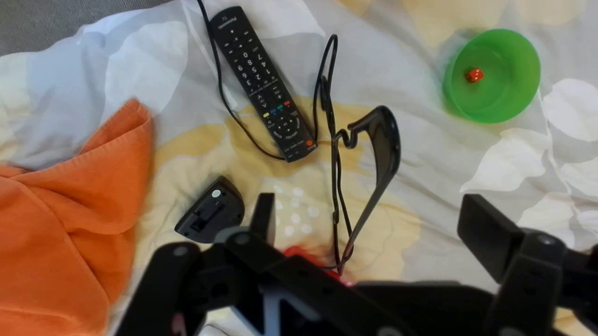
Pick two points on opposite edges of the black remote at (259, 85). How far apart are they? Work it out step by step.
Real size ≈ 4.8 cm
Edge pixels: (246, 93), (278, 75)
Size in the image = √((278 − 246)² + (93 − 75)²) = 37 px
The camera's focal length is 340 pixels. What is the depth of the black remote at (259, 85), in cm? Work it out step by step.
Distance from the camera = focal length × real size / size in the image = 340 × 4.8 / 37 = 44.1 cm
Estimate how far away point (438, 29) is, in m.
0.454
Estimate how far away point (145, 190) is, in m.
0.475
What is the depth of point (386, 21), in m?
0.447
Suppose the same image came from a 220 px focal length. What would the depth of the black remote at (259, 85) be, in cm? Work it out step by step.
Distance from the camera = focal length × real size / size in the image = 220 × 4.8 / 37 = 28.5 cm
